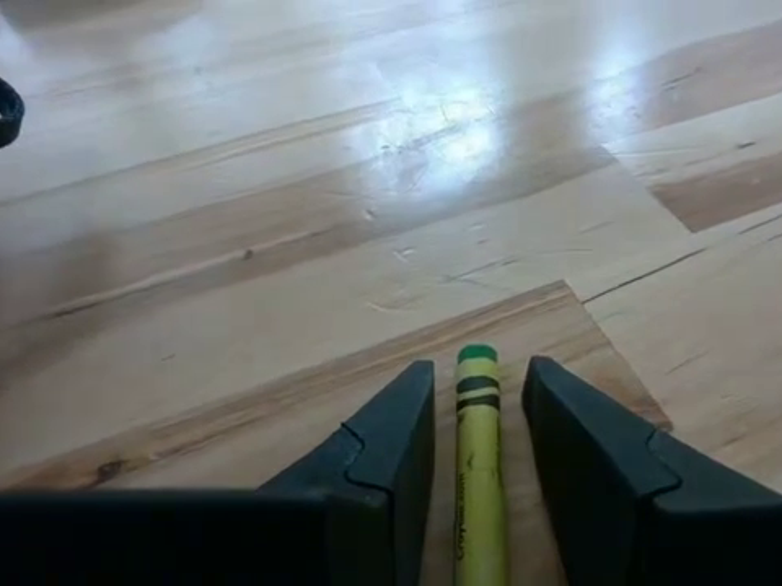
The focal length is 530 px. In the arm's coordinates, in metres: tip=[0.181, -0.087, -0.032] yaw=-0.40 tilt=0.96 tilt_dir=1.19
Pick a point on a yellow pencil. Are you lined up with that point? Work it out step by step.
Yellow pencil: at (478, 474)
Spot straight below the gripper: (489, 389)
Gap right in the image: about -0.004 m
Gap up in the image: about -0.021 m
Image right, in the arm's axes = (cos(yaw), sin(yaw)) = (cos(-0.40), sin(-0.40)) = (0.921, -0.389)
Image up, in the arm's axes = (-sin(yaw), cos(yaw)) = (0.389, 0.921)
Move = gap right * image right + gap up * image up = -0.004 * (0.921, -0.389) + (-0.021) * (0.389, 0.921) = (-0.012, -0.018) m
Goal = tip + move = (0.181, -0.087) + (-0.012, -0.018) = (0.169, -0.105) m
Distance to move = sqrt((-0.012)^2 + (-0.018)^2) = 0.022 m
Lined up (within 0.02 m)? 0.022 >= 0.02, so no
